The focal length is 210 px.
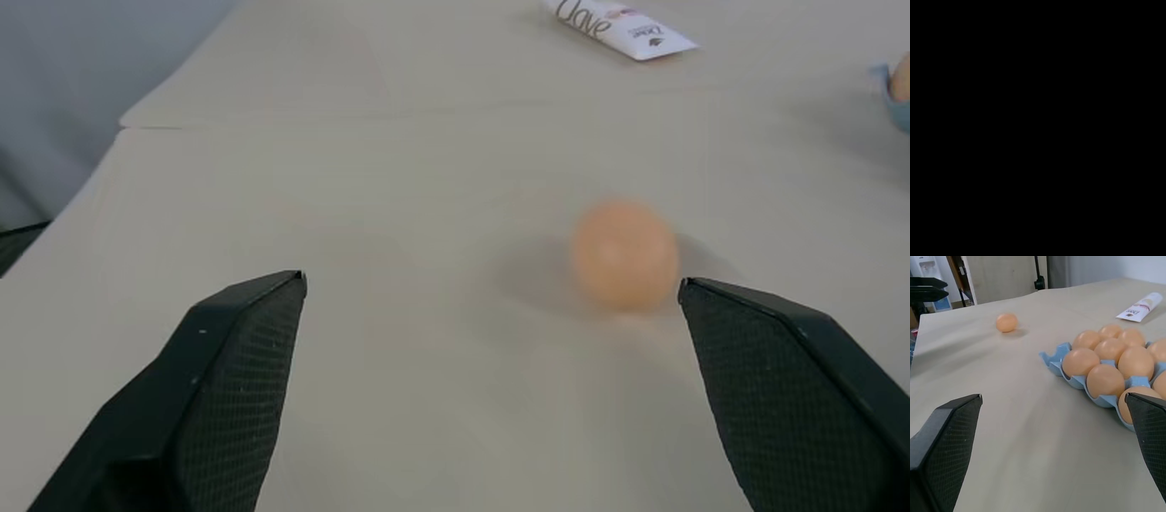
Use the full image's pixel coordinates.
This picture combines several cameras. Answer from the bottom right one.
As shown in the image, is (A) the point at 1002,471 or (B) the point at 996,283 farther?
(B) the point at 996,283

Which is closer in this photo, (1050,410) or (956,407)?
(956,407)

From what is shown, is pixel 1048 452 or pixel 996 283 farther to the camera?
pixel 996 283

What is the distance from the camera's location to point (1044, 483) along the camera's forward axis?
0.624ft

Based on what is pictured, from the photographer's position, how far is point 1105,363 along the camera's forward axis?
0.261 meters

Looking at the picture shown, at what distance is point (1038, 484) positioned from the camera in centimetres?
19.0

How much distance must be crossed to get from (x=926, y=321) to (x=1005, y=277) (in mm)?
487

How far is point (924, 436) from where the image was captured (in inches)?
2.53

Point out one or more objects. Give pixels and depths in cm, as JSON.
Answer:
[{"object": "carton", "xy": [1055, 357], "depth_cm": 34.5}]

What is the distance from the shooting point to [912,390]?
13.62 inches

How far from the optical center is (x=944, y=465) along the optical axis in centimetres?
6.5

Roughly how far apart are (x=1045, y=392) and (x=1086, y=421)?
0.256ft

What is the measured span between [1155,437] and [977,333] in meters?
0.507

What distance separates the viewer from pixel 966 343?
480mm

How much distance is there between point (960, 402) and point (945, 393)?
0.886ft

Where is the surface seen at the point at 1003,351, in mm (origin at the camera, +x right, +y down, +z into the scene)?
(-70, -65, 426)

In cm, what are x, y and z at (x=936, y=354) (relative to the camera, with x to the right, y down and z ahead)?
(-21.3, -6.1, 44.4)

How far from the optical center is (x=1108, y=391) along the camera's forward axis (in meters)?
0.242
